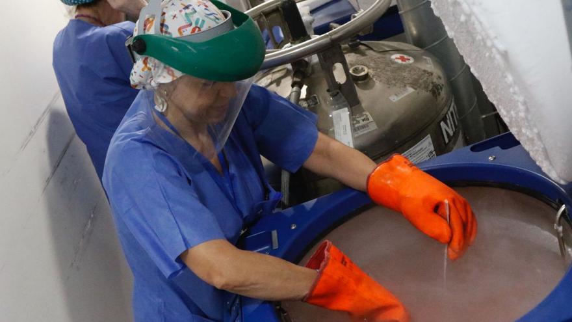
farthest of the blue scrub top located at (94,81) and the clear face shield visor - the blue scrub top
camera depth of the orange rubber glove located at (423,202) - 1.91 meters
